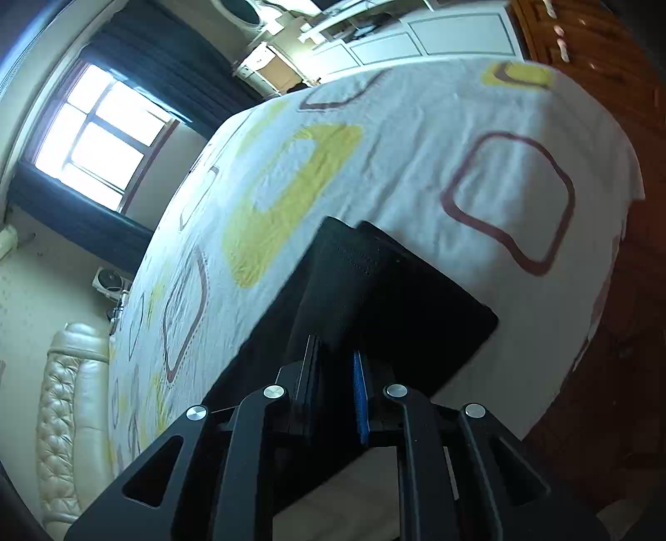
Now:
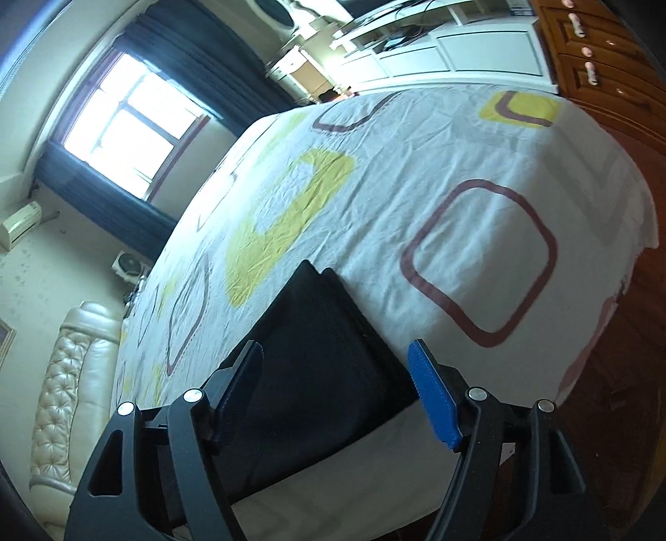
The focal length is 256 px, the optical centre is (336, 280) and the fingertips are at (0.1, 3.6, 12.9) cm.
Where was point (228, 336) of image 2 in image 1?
[242, 322]
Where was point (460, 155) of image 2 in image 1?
[474, 113]
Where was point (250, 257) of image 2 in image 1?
[255, 235]
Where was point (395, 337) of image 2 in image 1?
[457, 275]
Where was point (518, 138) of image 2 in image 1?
[522, 98]
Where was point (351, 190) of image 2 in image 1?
[367, 152]
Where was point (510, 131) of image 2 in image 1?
[514, 93]
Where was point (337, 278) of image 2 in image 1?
[376, 228]
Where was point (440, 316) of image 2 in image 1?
[497, 247]
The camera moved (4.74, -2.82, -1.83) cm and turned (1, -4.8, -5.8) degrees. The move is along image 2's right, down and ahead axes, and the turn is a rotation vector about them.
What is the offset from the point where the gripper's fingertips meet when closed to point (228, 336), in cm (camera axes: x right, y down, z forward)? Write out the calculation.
In image 1: (242, 322)
Lens distortion: too large to triangulate
Estimated depth ≈ 28.3 cm
Right of the camera ≈ -13.0 cm
Down from the camera ≈ 6.8 cm
From the fingertips = (right, down, depth) - fingertips = (-13.0, 6.8, 28.3) - (0.1, 3.6, 12.9) = (-13.1, 3.2, 15.4) cm
Would the fingertips close on that exact spot? no
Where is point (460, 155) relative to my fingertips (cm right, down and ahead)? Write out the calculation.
In image 1: (474, 113)
Lens distortion: too large to triangulate
Estimated depth ≈ 18.0 cm
Right of the camera ≈ 10.6 cm
Down from the camera ≈ -10.6 cm
From the fingertips = (right, down, depth) - fingertips = (10.6, -10.6, 18.0) - (0.1, 3.6, 12.9) = (10.5, -14.2, 5.1) cm
Would the fingertips close on that exact spot? no
